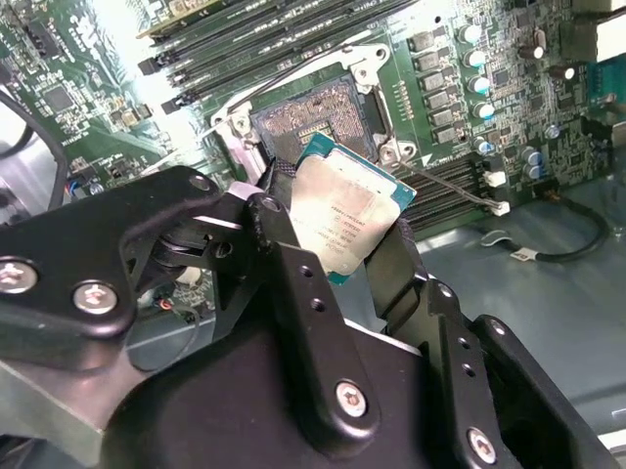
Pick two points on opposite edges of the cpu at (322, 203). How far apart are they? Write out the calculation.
Real size ≈ 4.2 cm
Edges: (292, 184), (380, 239)
Apparent size = sqrt((380 - 292)^2 + (239 - 184)^2) = 104 px
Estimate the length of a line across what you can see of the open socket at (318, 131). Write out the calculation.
Real size ≈ 5.8 cm
Edges: (267, 150), (364, 115)
Apparent size = sqrt((364 - 267)^2 + (150 - 115)^2) = 103 px
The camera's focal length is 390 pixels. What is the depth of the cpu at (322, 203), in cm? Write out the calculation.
Distance from the camera = focal length * real size / apparent size = 390 * 4.2 / 104 = 15.8 cm
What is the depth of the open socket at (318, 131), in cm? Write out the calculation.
Distance from the camera = focal length * real size / apparent size = 390 * 5.8 / 103 = 22.0 cm
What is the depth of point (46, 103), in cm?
20.9
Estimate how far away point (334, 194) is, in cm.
14.6
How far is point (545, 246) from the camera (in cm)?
21.4
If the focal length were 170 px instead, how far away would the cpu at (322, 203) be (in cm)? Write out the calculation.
Distance from the camera = focal length * real size / apparent size = 170 * 4.2 / 104 = 6.9 cm
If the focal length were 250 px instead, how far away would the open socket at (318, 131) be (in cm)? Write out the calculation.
Distance from the camera = focal length * real size / apparent size = 250 * 5.8 / 103 = 14.1 cm
